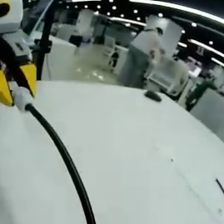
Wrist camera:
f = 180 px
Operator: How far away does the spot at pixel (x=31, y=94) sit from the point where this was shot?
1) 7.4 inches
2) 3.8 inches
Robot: 1
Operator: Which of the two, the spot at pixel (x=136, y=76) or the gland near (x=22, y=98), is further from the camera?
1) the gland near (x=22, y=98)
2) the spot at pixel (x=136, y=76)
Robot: 2
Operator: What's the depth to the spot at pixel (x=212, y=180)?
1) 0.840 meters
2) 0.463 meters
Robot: 2
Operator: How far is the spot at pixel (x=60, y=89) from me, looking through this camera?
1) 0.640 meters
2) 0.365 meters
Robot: 1
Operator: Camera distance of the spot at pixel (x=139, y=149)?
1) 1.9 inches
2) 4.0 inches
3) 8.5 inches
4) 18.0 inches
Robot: 4
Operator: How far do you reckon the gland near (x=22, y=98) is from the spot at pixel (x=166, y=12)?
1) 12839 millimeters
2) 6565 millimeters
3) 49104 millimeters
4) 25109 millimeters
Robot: 2
